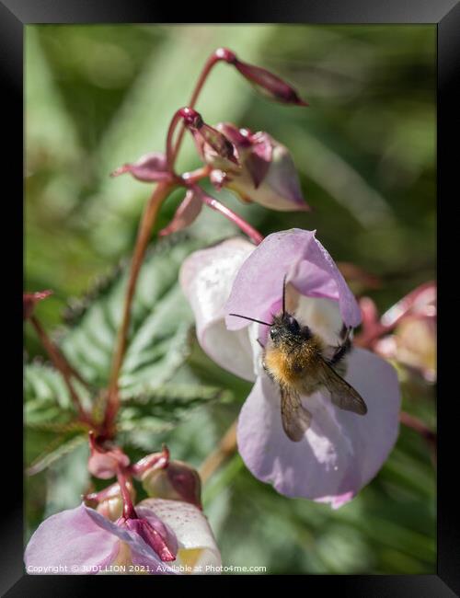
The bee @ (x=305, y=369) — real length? 1.7 cm
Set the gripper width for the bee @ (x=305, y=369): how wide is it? 1.0 cm
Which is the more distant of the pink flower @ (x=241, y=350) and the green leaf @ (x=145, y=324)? The green leaf
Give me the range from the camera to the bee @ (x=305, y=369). 16.0 cm
